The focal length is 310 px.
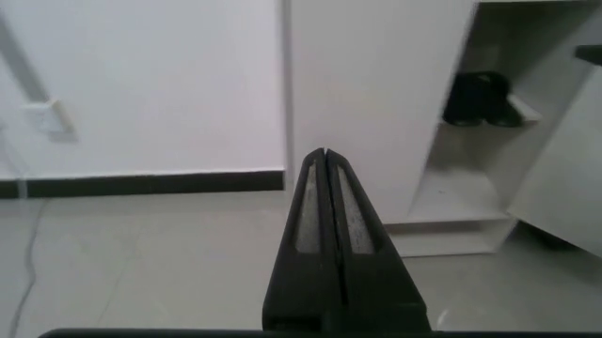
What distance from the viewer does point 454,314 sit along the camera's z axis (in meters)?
0.544

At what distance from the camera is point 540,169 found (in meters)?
0.467

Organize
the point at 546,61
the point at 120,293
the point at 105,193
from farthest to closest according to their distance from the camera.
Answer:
the point at 105,193 > the point at 120,293 > the point at 546,61

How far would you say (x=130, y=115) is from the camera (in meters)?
0.602

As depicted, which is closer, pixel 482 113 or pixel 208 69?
pixel 482 113

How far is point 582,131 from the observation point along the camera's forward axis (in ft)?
1.356

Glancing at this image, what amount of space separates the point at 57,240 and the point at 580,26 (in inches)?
37.87

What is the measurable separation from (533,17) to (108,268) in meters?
0.861

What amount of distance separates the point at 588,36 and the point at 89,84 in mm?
777

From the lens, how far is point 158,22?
0.510 meters

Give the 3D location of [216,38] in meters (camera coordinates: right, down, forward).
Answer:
(-0.143, -0.231, 0.530)

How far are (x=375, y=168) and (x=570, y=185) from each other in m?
0.294

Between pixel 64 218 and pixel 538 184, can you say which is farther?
pixel 64 218

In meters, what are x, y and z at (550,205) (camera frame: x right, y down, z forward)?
(0.402, 0.053, 0.484)

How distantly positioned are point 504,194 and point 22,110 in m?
0.907

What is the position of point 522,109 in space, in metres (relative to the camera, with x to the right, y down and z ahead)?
(0.356, -0.101, 0.484)

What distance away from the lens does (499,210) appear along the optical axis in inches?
21.98

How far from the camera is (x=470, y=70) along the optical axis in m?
0.584

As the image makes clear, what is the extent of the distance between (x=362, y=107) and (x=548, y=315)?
0.528 m

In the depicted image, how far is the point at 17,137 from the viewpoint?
0.615m

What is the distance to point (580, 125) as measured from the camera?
411mm

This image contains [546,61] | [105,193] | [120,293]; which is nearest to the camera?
[546,61]

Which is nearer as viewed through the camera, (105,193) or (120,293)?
(120,293)
